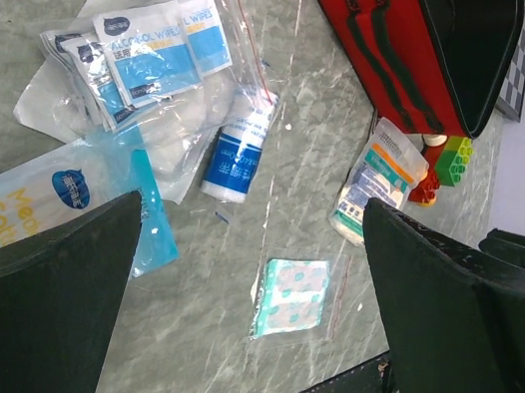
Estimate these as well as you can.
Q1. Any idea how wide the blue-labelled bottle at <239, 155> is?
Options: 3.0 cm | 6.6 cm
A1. 3.0 cm

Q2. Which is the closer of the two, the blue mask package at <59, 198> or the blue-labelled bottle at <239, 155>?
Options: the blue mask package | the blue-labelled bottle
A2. the blue mask package

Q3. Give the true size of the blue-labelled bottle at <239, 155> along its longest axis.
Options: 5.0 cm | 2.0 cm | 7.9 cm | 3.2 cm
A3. 7.9 cm

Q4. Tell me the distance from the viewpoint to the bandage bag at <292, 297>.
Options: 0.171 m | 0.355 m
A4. 0.355 m

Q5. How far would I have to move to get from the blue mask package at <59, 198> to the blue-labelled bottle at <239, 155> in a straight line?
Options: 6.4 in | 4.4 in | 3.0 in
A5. 4.4 in

